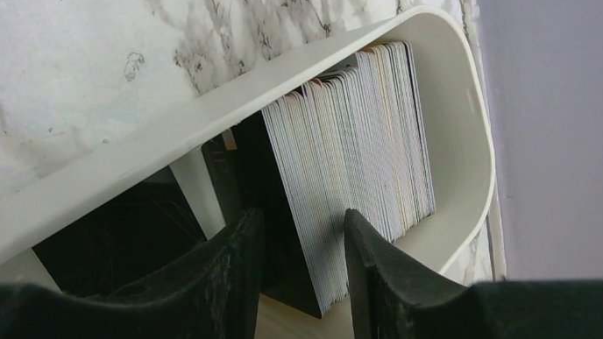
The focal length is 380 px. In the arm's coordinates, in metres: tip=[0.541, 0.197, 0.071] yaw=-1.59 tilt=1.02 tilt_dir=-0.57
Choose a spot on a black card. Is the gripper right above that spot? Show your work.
Black card: at (280, 253)
Spot straight below the gripper: (303, 215)
Gap right in the picture ≈ -0.005 m
Gap up in the picture ≈ -0.016 m
Picture right, in the arm's axes = (cos(yaw), sin(yaw)) = (cos(-1.59), sin(-1.59)) = (-0.019, -1.000)
Picture up, in the arm's axes = (-sin(yaw), cos(yaw)) = (1.000, -0.019)
Move = gap right × picture right + gap up × picture up = -0.005 × (-0.019, -1.000) + (-0.016) × (1.000, -0.019) = (-0.016, 0.005) m
Target = tip + move = (0.541, 0.197) + (-0.016, 0.005) = (0.525, 0.202) m
Distance to move = √((-0.016)² + 0.005²) = 0.017 m
Lined up (within 0.02 m)? 0.017 < 0.02, so yes
